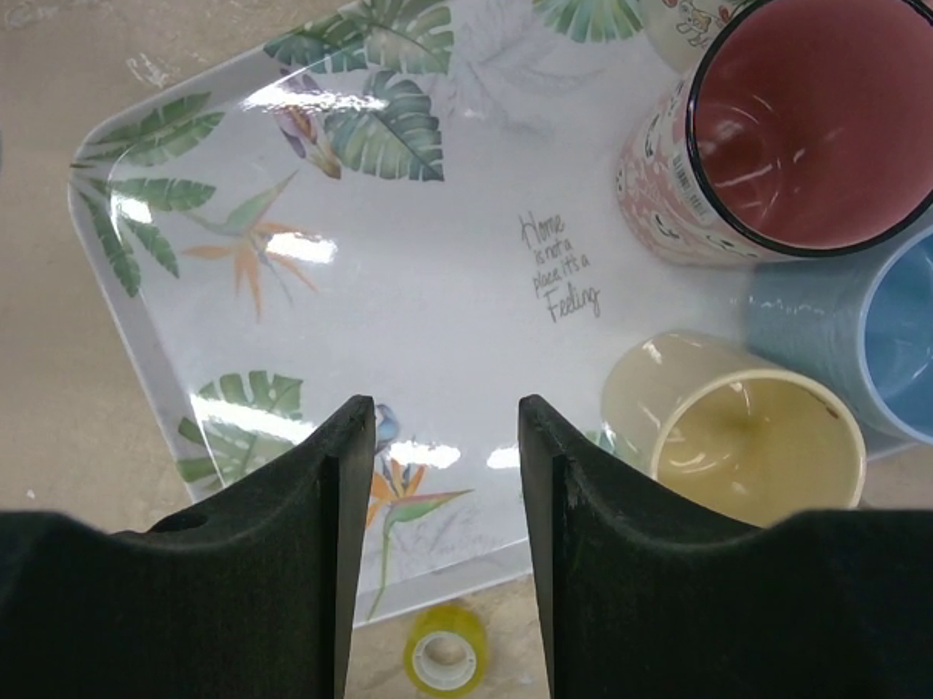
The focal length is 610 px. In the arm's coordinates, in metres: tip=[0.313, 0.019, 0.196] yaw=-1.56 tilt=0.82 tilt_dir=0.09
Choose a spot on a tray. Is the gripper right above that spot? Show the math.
Tray: at (387, 222)
Going straight down, the gripper lands at: (478, 345)
Error right in the picture ≈ -0.048 m
Error up in the picture ≈ 0.066 m
Picture right, in the arm's axes = (cos(yaw), sin(yaw)) = (cos(-1.56), sin(-1.56)) = (0.011, -1.000)
Picture up, in the arm's axes = (-sin(yaw), cos(yaw)) = (1.000, 0.011)
Move = error right * picture right + error up * picture up = -0.048 * (0.011, -1.000) + 0.066 * (1.000, 0.011) = (0.065, 0.049) m
Goal = tip + move = (0.313, 0.019) + (0.065, 0.049) = (0.378, 0.068) m
Distance to move = sqrt(0.065^2 + 0.049^2) = 0.081 m
Lined up (within 0.02 m)? 0.081 >= 0.02, so no
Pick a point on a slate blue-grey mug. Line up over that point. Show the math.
Slate blue-grey mug: at (846, 322)
Going straight down, the gripper lands at: (478, 345)
Error right in the picture ≈ 0.146 m
Error up in the picture ≈ 0.015 m
Picture right, in the arm's axes = (cos(yaw), sin(yaw)) = (cos(-1.56), sin(-1.56)) = (0.011, -1.000)
Picture up, in the arm's axes = (-sin(yaw), cos(yaw)) = (1.000, 0.011)
Move = error right * picture right + error up * picture up = 0.146 * (0.011, -1.000) + 0.015 * (1.000, 0.011) = (0.017, -0.146) m
Goal = tip + move = (0.313, 0.019) + (0.017, -0.146) = (0.330, -0.127) m
Distance to move = sqrt(0.017^2 + (-0.146)^2) = 0.147 m
Already lined up (within 0.02 m)? 0.147 >= 0.02, so no
